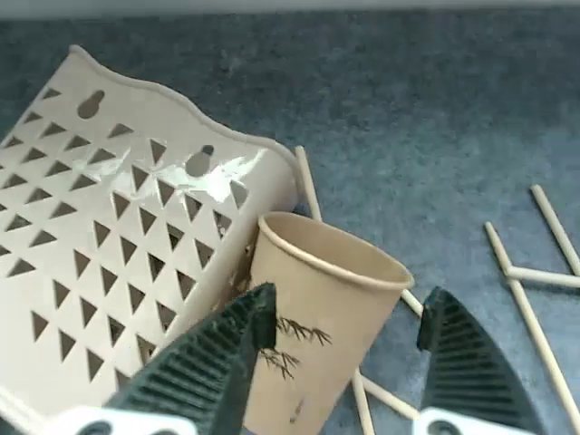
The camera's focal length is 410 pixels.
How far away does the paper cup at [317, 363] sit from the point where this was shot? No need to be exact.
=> 17 cm, roughly.
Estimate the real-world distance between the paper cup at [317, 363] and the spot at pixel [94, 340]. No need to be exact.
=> approx 10 cm
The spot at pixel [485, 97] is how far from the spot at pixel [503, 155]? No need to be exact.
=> Estimated: 5 cm.
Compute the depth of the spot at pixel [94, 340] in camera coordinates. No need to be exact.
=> 18 cm, roughly.
